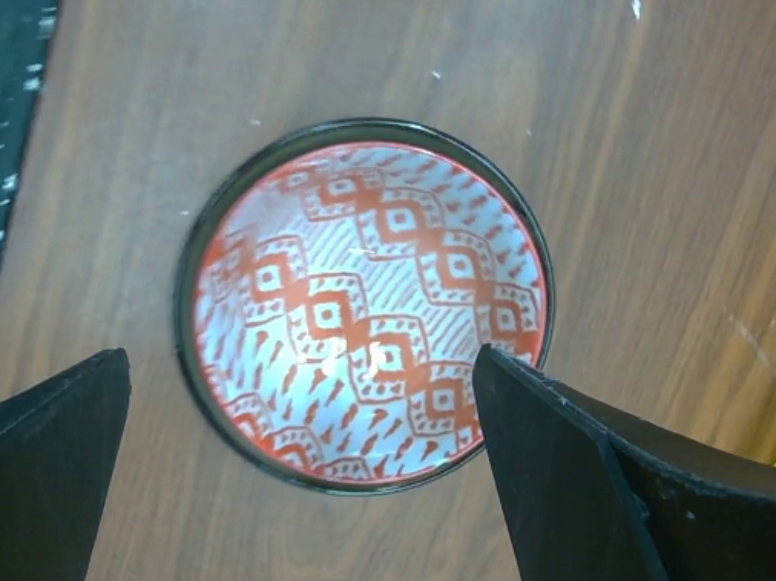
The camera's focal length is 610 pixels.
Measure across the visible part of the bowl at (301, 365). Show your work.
Real size ≈ 12.8 cm
Opposite edges: (247, 456), (474, 149)
Apparent size = √((474 - 247)² + (456 - 149)²) = 382 px
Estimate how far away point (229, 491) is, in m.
0.28
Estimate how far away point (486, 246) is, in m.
0.21
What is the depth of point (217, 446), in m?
0.28
